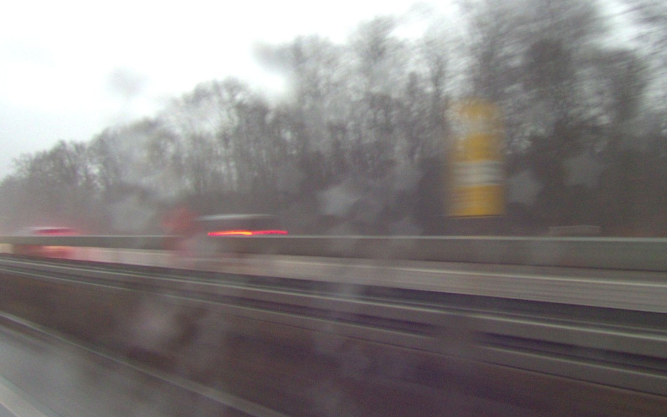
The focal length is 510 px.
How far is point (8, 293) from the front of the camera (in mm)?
11047

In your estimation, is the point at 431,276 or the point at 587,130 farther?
the point at 587,130

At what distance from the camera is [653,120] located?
2971 cm

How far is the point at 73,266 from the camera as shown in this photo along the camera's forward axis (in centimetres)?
990

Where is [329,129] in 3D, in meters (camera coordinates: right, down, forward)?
(-0.25, -8.28, 55.33)

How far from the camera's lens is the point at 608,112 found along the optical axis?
32256 millimetres

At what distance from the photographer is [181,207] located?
72.6 metres

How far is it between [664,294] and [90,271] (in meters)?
8.48

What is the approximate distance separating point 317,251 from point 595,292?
2.45 meters

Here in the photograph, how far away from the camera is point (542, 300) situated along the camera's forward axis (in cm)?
378

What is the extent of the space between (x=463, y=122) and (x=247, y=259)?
15918 mm

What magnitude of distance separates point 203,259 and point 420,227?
10.3ft

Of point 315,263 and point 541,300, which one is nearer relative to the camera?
point 541,300

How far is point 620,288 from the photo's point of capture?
10.0 feet

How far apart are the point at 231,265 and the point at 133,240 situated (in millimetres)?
2330

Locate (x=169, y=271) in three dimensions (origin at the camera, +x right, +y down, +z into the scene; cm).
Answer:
(-252, 95, 807)

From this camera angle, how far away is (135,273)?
7.98 metres

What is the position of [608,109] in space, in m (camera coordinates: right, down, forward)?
(18.34, -6.41, 32.62)

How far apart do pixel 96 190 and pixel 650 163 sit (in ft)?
111

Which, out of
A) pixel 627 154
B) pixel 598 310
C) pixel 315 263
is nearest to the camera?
pixel 598 310

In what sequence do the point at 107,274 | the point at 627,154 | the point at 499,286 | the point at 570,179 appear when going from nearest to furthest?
the point at 499,286
the point at 107,274
the point at 570,179
the point at 627,154

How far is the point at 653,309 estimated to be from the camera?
3238 mm
